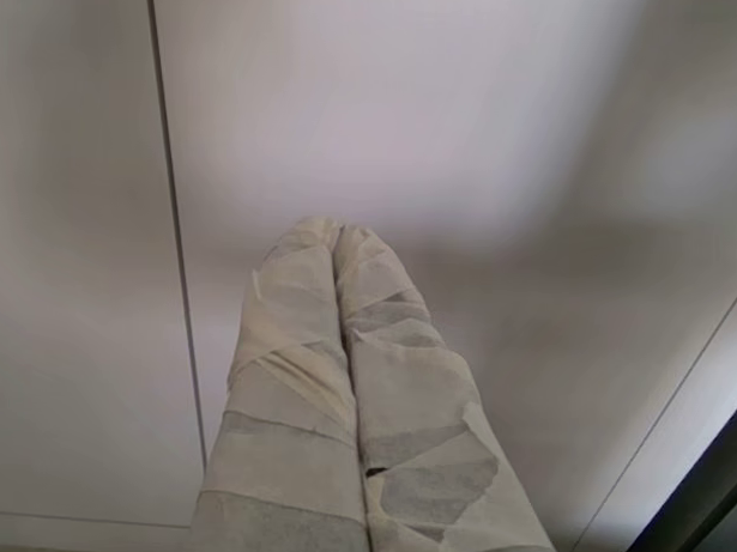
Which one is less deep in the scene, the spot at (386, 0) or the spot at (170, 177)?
The spot at (386, 0).
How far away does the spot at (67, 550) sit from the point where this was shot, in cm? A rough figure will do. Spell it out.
One hundred six centimetres.
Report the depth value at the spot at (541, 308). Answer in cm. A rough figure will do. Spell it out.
Seventy centimetres.
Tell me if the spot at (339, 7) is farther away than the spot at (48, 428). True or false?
False.
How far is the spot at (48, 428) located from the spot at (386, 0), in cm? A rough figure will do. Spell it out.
Sixty centimetres.
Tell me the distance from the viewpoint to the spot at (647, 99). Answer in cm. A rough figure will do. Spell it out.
Fifty-five centimetres.
